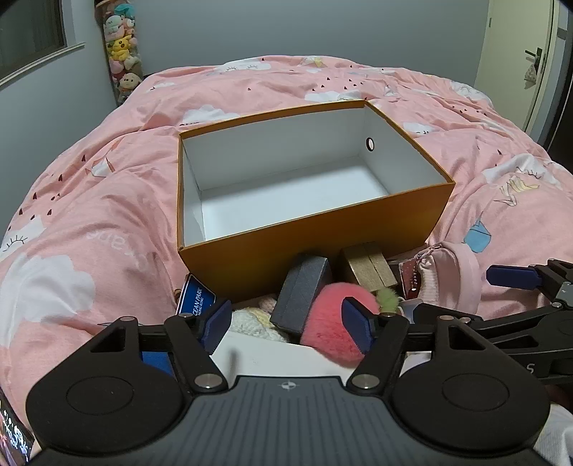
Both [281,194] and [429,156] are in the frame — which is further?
[281,194]

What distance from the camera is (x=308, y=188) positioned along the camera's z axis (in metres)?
0.417

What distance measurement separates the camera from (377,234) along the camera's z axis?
0.277 m

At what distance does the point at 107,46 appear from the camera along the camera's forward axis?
1286 mm

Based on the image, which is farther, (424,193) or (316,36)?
(316,36)

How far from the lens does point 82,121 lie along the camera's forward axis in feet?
4.214

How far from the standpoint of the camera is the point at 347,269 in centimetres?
27.1

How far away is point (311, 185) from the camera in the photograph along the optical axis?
42.1 centimetres

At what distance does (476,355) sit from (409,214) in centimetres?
23.0

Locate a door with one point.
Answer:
[519,61]

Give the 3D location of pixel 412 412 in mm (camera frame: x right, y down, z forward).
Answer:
(28, 39, 46)

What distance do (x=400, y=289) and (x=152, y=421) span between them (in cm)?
26.0

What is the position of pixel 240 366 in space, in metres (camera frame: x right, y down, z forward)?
(-0.035, 0.092, 0.176)

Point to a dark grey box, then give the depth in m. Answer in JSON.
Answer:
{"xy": [300, 294], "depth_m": 0.237}

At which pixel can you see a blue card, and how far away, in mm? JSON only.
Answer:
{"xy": [194, 297], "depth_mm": 227}

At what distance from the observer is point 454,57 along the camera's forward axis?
166.7 centimetres

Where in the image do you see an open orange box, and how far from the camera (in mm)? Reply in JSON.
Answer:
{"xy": [322, 236], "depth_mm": 253}

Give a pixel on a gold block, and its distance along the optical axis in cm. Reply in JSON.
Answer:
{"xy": [369, 269], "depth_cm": 26.4}

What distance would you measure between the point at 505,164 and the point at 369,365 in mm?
501

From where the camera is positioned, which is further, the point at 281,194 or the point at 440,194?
the point at 281,194

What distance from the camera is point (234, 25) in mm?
1527

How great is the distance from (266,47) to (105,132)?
5.804 ft
